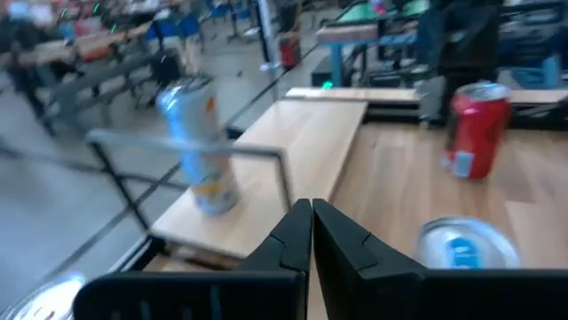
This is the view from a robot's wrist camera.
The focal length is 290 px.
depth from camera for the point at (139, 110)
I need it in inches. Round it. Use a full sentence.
Relative to the camera, the point at (139, 110) sits at a depth of 130 in.

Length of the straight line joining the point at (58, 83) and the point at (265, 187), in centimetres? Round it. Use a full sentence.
The distance separating the point at (58, 83) and the point at (265, 187) is roughly 334 cm.

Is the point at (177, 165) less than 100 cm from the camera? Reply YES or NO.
NO

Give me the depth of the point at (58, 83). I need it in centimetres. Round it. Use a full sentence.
Seen from the camera, the point at (58, 83) lies at a depth of 277 cm.

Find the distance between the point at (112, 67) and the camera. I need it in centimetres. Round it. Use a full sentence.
The range from the camera to the point at (112, 67) is 316 cm.

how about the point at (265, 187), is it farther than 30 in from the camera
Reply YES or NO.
NO

